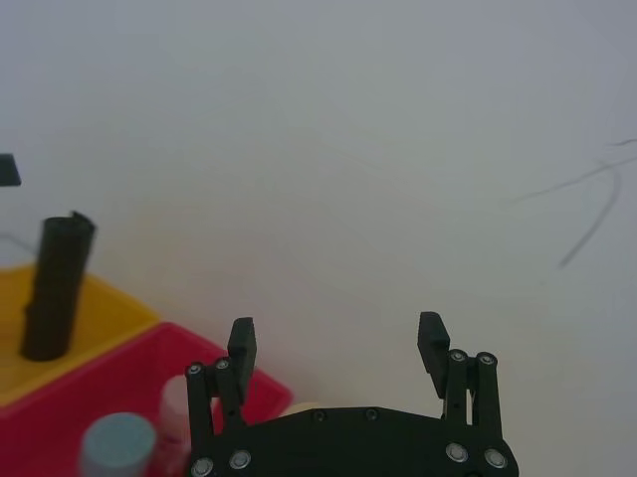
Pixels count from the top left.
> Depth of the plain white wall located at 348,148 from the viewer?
17.8 inches.
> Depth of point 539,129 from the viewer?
15.7 inches.
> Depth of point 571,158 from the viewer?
15.5 inches.
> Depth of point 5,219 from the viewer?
24.7 inches.
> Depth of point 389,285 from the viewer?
18.2 inches.
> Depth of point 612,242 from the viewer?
15.6 inches.
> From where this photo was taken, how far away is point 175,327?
18.3 inches.
